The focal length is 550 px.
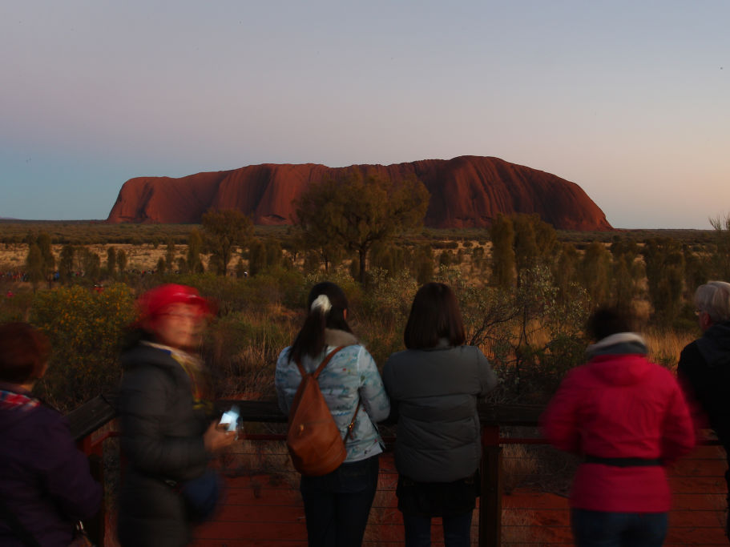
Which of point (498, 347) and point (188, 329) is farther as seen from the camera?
point (498, 347)

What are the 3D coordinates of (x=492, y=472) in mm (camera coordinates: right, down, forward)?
(587, 919, 2537)

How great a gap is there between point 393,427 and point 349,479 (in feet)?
12.5

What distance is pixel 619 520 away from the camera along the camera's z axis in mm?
1925

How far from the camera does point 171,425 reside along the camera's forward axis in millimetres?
1847

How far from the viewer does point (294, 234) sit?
815 inches

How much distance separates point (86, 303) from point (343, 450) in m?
6.48

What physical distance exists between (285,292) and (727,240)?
11694 mm

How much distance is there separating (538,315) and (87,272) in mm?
21178

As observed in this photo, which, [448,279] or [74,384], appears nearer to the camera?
[74,384]

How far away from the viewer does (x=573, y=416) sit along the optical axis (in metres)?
2.00

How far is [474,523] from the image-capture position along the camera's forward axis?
4208mm

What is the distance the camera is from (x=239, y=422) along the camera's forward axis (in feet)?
7.04

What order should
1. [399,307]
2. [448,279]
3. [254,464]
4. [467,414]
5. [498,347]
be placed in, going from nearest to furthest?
[467,414] < [254,464] < [498,347] < [448,279] < [399,307]

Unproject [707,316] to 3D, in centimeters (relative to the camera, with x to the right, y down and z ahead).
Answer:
(148, 19, 235)

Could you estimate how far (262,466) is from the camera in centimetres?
561

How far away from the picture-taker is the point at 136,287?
19.6 meters

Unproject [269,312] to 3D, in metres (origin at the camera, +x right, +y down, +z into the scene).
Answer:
(-2.48, 1.02, 14.49)

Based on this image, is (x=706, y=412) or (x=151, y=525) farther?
(x=706, y=412)

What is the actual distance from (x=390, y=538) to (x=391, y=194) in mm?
15501

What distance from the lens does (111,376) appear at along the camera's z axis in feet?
24.1

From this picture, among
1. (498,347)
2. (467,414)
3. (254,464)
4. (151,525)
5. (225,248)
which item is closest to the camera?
(151,525)

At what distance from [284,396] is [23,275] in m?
25.3
